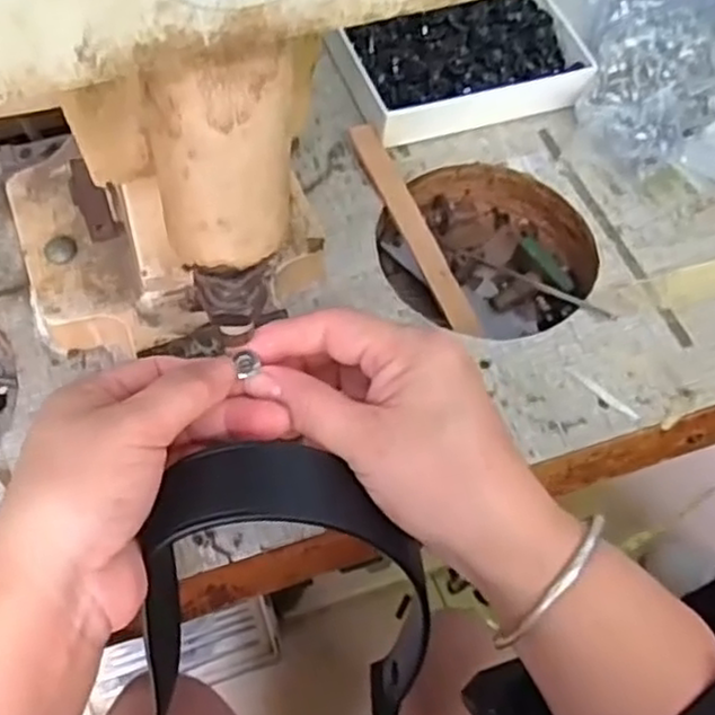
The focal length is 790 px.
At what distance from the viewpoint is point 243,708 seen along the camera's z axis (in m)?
0.953

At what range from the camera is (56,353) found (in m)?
0.374

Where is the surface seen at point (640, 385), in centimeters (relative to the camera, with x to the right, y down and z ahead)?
(13.4, 1.4, 39.9)

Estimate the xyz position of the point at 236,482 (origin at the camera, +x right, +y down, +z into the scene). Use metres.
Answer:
(-0.042, 0.044, 0.270)

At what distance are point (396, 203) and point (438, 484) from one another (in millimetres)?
222

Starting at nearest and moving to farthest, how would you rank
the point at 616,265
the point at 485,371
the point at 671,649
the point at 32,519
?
1. the point at 32,519
2. the point at 671,649
3. the point at 485,371
4. the point at 616,265

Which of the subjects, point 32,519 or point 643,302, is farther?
point 643,302

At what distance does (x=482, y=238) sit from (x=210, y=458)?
0.268 metres

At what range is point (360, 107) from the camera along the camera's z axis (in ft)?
1.585

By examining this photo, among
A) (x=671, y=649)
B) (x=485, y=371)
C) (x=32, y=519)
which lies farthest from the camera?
(x=485, y=371)

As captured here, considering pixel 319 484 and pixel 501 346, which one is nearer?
pixel 319 484

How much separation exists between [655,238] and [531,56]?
0.130 metres

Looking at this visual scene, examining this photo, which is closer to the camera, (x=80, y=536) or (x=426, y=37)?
(x=80, y=536)

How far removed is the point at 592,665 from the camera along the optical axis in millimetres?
266

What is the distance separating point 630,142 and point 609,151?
0.012 m

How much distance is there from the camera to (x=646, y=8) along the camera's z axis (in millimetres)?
522

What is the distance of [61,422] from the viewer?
24.9 centimetres

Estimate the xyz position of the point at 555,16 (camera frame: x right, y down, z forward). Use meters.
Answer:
(0.116, -0.202, 0.502)

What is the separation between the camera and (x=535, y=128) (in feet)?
1.599

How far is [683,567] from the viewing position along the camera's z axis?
45.45 inches

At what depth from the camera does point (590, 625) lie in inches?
10.48

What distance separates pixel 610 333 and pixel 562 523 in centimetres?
16.3
